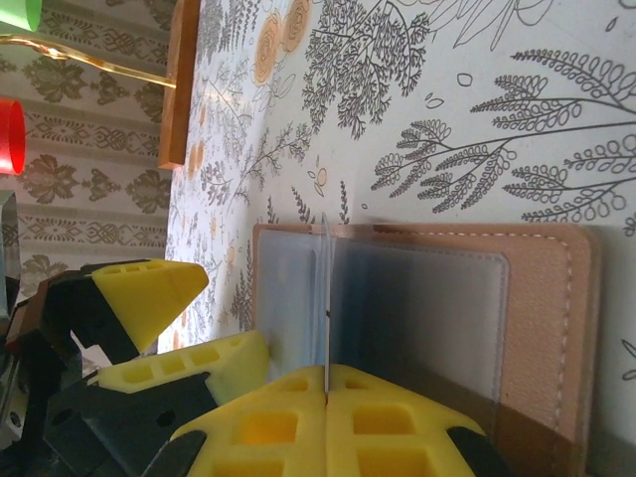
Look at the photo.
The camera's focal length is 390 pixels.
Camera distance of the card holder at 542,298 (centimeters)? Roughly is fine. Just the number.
7
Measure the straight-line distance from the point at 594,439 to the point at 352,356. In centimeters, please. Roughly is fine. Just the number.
7
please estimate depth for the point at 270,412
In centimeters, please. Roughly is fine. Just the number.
7
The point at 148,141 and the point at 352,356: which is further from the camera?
point at 148,141
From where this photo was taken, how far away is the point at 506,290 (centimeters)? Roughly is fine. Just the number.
8
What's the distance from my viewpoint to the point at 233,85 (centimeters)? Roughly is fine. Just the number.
29
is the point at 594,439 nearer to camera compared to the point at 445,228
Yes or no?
Yes
